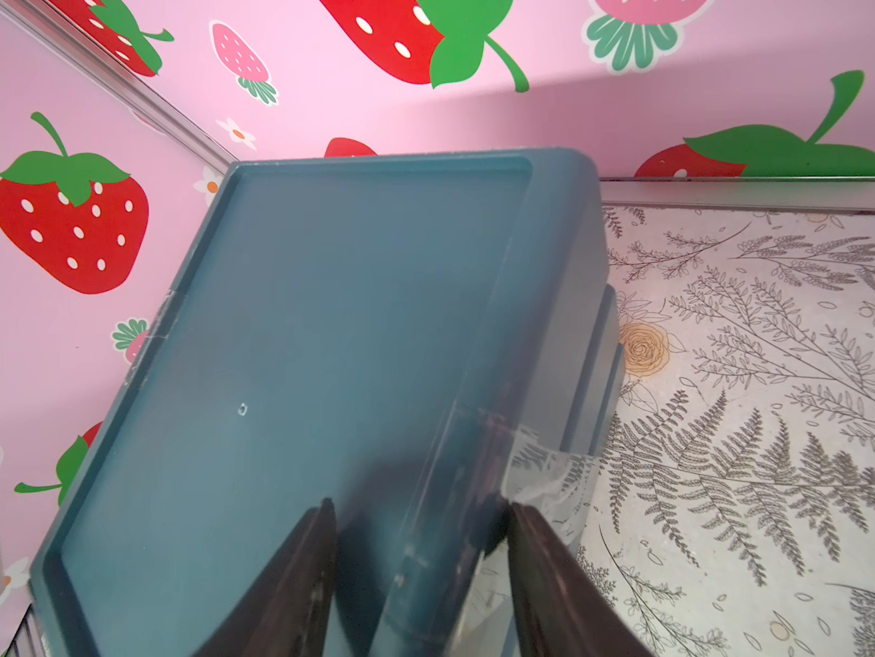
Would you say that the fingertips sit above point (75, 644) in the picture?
Yes.

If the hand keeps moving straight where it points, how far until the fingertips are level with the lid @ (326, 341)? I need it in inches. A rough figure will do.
2 inches in the pointing direction.

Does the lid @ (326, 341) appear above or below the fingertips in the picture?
In the picture, the lid @ (326, 341) is above the fingertips.

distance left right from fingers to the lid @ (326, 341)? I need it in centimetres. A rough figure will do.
Roughly 3 centimetres left.

